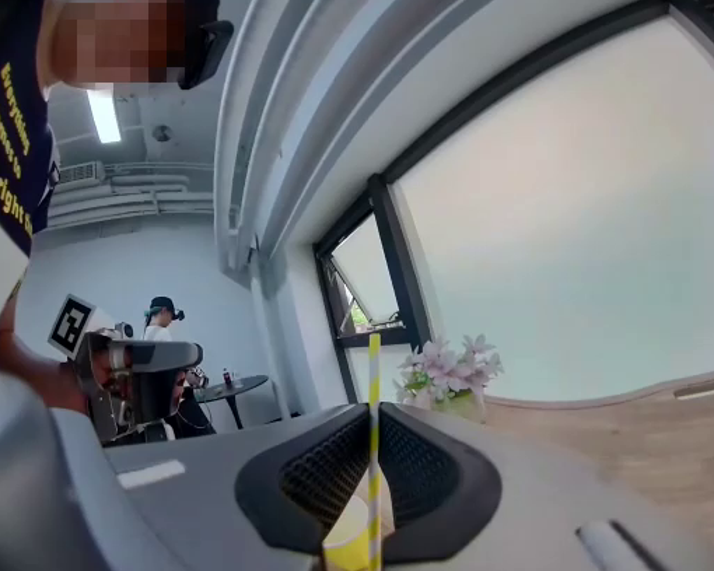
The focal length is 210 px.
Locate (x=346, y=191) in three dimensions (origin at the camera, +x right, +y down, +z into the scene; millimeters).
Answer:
(-68, -567, 1233)

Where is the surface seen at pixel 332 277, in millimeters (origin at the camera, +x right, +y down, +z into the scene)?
(-213, -68, 1847)

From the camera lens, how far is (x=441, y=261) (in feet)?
3.085

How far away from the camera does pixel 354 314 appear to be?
1.873 m

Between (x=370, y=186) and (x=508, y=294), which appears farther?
(x=370, y=186)

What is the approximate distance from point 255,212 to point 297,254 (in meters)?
0.481

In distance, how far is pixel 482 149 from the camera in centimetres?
70.2

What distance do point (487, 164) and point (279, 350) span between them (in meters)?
2.301

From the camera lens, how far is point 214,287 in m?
2.296

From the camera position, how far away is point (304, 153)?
3.729ft

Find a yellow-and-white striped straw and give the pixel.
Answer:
[374,365]

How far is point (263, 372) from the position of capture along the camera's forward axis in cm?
231.4

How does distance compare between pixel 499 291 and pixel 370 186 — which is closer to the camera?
pixel 499 291

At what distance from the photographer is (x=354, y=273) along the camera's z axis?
1771 mm

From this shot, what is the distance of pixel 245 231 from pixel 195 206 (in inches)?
41.58

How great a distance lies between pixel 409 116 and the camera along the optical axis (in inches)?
29.82

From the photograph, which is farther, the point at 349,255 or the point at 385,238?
the point at 349,255

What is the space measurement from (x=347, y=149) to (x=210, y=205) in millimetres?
2079
